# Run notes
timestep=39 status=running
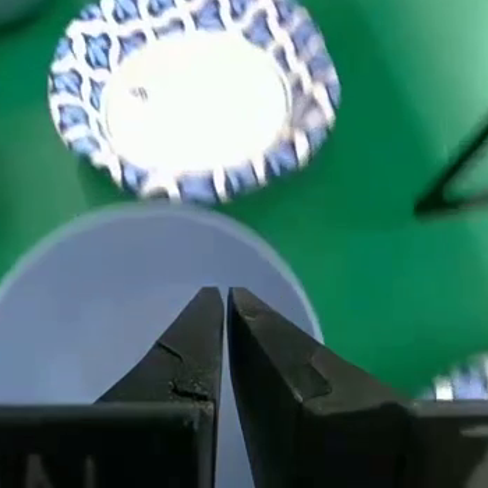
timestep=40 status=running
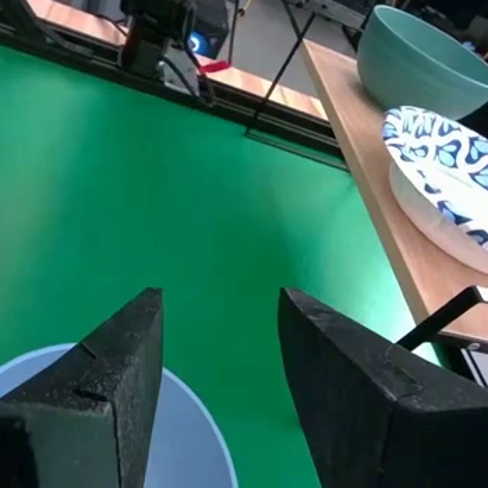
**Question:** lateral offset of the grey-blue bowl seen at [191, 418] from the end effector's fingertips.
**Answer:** left 1.0 centimetres

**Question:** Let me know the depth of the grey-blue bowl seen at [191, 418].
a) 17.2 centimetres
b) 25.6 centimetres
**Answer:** b

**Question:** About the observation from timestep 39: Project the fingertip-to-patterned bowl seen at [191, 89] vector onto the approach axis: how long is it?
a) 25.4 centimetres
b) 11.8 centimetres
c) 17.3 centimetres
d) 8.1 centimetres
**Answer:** a

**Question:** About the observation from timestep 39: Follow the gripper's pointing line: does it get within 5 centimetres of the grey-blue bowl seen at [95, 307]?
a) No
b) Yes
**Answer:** a

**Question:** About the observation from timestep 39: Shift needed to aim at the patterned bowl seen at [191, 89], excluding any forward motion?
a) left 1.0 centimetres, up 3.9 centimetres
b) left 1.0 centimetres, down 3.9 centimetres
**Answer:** a

